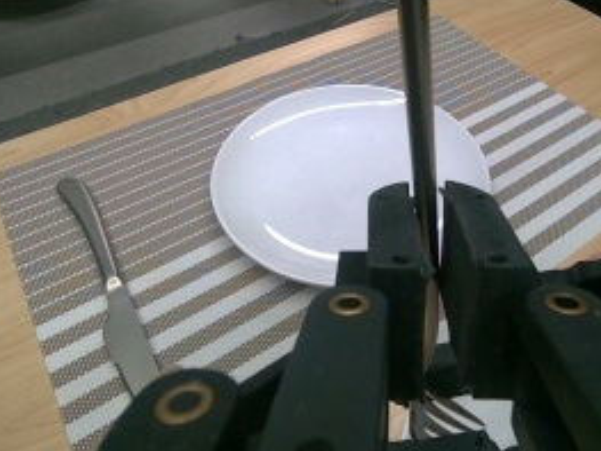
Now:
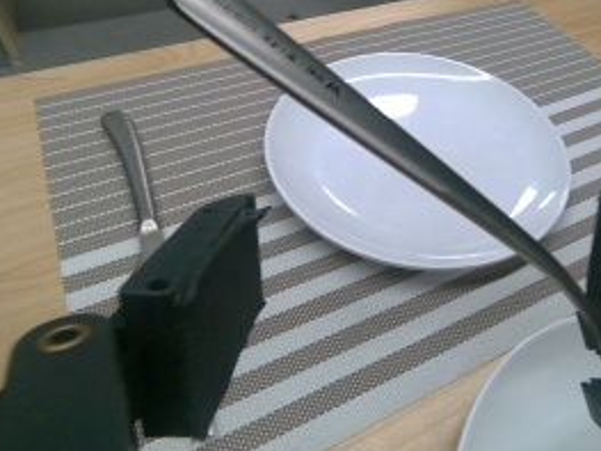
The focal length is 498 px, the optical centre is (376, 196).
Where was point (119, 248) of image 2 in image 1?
[89, 307]
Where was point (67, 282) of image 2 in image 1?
[44, 346]
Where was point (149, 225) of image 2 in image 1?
[114, 282]
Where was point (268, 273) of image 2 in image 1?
[225, 311]
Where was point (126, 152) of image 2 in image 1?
[84, 216]
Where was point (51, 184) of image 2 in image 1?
[17, 256]
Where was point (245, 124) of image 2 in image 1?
[193, 173]
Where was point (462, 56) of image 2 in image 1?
[389, 78]
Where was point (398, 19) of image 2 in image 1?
[327, 50]
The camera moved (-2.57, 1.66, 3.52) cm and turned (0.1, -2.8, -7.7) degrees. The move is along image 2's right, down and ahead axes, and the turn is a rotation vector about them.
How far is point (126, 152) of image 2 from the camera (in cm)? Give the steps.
Same point in image 1: (84, 216)
Lens distortion: small
Without the rotation = (84, 216) rotated by (-0.1, 2.8, 7.7) degrees = (116, 180)
Parallax in y = 180 − 152 = 28 px
Pixels from centre = 180 − 196 = -16 px
Depth = (focal length × move down − pixels from centre × move ahead) / parallax = (498 × 1.66 − (-16) × 3.52) / 28 = (826.68 − (-56.32)) / 28 = 883 / 28 = 31.5 cm
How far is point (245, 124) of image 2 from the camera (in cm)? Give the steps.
Same point in image 1: (193, 173)
Lens distortion: small
Without the rotation = (193, 173) rotated by (-0.1, 2.8, 7.7) degrees = (225, 152)
Parallax in y = 152 − 124 = 28 px
Pixels from centre = 152 − 196 = -44 px
Depth = (focal length × move down − pixels from centre × move ahead) / parallax = (498 × 1.66 − (-44) × 3.52) / 28 = (826.68 − (-154.88)) / 28 = 981.56 / 28 = 35.1 cm
